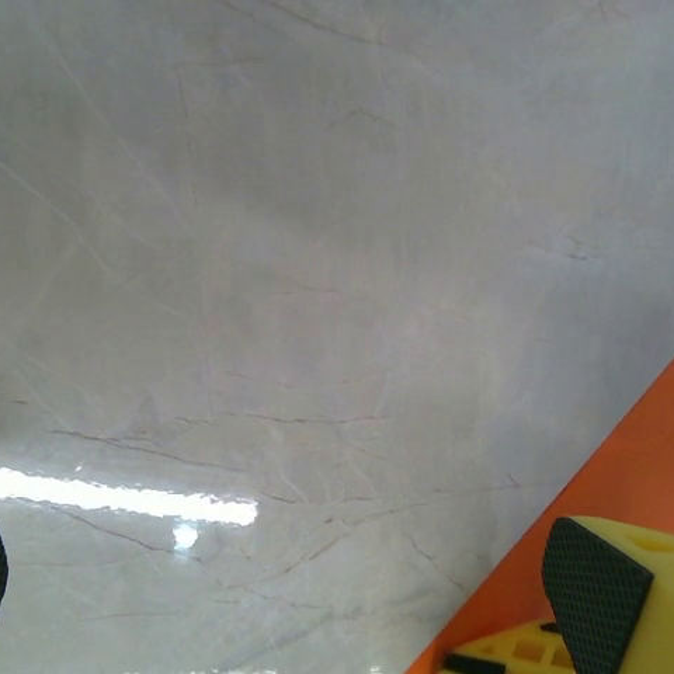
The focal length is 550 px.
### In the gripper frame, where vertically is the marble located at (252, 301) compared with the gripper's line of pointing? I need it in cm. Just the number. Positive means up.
2.4

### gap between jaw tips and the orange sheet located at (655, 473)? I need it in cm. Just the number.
21.3

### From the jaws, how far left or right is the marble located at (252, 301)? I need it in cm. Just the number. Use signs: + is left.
0.4

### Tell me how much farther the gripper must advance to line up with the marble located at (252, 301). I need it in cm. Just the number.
5.0

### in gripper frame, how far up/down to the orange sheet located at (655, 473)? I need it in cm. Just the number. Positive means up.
-7.9

